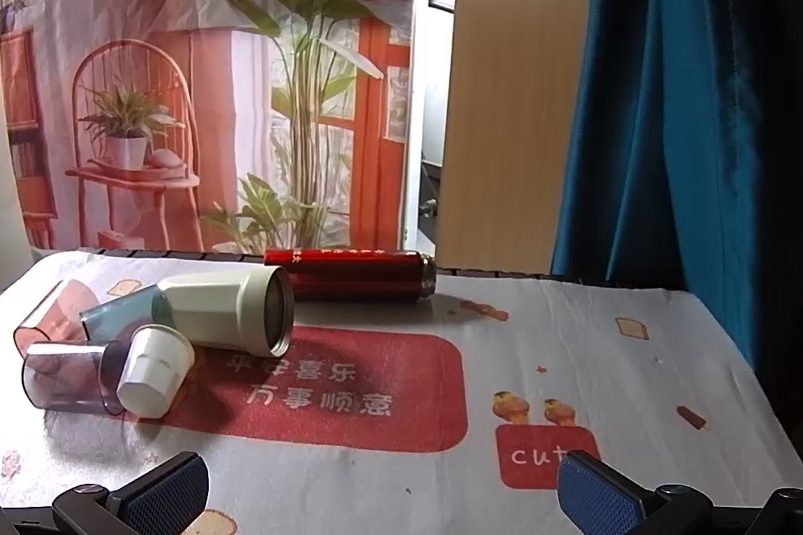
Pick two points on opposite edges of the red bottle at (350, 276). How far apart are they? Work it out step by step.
Actual size: about 5.8 cm
Edges: (350, 250), (350, 300)
Size in the image = 300 - 250 = 50 px
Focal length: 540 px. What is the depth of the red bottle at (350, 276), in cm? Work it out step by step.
Depth = focal length * actual size / size in the image = 540 * 5.8 / 50 = 62.6 cm
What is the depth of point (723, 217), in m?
0.517
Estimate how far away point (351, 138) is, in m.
1.006
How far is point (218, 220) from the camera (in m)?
1.198
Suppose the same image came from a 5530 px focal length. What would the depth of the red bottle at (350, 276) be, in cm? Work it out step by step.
Depth = focal length * actual size / size in the image = 5530 * 5.8 / 50 = 641.5 cm
